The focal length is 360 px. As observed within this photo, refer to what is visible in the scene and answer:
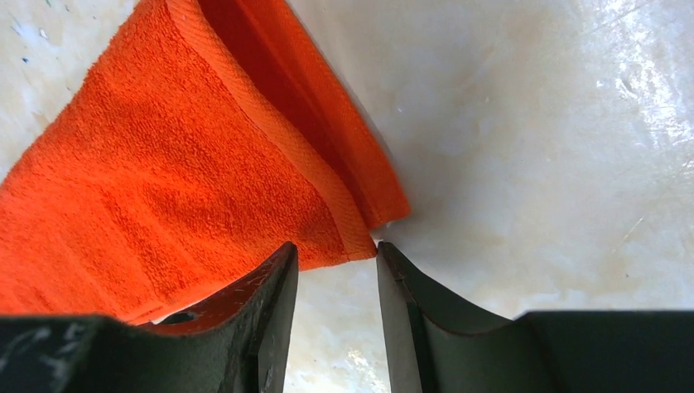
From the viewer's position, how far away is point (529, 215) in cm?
12.5

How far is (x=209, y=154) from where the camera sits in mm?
157

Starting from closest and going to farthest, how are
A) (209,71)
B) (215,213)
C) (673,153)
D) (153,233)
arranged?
(673,153)
(209,71)
(215,213)
(153,233)

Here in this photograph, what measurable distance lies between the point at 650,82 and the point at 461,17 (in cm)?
5.5

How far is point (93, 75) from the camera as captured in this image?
0.16 meters

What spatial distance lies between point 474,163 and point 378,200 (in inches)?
1.50

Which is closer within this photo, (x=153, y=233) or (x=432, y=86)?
(x=432, y=86)

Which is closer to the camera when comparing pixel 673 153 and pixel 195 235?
pixel 673 153

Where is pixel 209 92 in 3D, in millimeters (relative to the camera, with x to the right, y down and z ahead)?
(-55, -42, 145)

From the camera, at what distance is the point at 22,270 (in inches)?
10.44

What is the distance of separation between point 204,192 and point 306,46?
83 mm

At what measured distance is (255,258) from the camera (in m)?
0.17

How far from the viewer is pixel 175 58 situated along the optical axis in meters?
0.14

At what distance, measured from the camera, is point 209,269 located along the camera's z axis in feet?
0.62

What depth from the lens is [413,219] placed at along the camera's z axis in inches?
5.65

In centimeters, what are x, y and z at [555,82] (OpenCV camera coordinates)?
(6.2, -3.4, 10.5)

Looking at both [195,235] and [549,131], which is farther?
[195,235]

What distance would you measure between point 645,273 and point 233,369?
5.30 inches

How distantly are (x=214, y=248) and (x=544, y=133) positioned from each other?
0.15 meters

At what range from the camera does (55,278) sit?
0.26 metres

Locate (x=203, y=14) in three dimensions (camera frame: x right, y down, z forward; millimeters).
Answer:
(-49, -62, 122)

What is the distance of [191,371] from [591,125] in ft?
0.39

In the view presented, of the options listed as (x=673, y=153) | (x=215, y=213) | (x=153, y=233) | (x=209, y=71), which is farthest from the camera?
(x=153, y=233)
